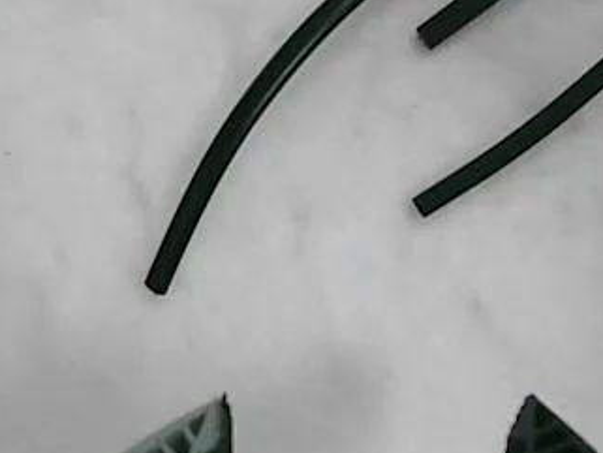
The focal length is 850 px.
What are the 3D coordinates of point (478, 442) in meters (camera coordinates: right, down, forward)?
(0.030, 0.036, 0.144)

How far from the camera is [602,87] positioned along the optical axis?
14.4 cm

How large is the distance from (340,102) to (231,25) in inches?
0.94

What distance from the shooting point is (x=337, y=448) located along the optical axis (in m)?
0.146

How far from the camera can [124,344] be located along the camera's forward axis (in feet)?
0.492

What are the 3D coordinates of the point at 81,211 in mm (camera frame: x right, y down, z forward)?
(-40, -3, 153)

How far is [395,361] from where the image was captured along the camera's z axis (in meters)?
0.146

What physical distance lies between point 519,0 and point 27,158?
0.091m

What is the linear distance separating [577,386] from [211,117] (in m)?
0.077

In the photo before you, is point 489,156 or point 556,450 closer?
point 556,450

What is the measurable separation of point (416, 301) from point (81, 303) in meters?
0.059

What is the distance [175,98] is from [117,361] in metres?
0.048

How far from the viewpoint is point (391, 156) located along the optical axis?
0.487ft

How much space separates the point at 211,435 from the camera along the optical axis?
118mm

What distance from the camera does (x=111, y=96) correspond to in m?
0.153

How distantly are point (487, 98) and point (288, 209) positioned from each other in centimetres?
3.9

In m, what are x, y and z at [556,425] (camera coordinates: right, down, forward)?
(0.035, 0.028, 0.120)

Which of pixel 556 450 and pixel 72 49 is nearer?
pixel 556 450

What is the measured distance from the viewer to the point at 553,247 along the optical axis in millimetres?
145

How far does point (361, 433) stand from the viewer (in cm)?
14.6

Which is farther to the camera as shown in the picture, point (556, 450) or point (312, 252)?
point (312, 252)
